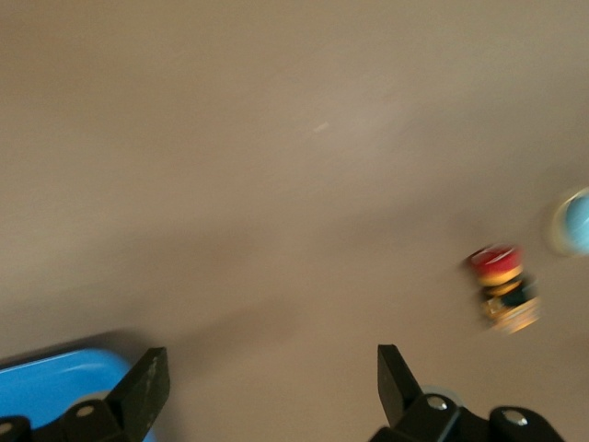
Taking depth into account, what's the distance between the spot at pixel <545, 123> and the spot at pixel <89, 220> (mm)? Roughly is fine. Just the number.
Answer: 440
please estimate depth for the spot at pixel <460, 211>
Use mm. Roughly is fine. Just the number.
Answer: 349
distance camera the spot at pixel <280, 379>
Use mm. Roughly is fine. Just the number.
Answer: 338
The spot at pixel <513, 290> is how far from the camera (mm)? Roughly is fine. Just the number.
Answer: 332
From where the camera is, is the spot at pixel <89, 220> the more distant one compared to the spot at pixel <545, 123>? Reply YES or NO.
Answer: NO
Can you tell how far the spot at pixel <425, 94> is from the camera (mm)? Roughly is fine. Just the number.
Answer: 334
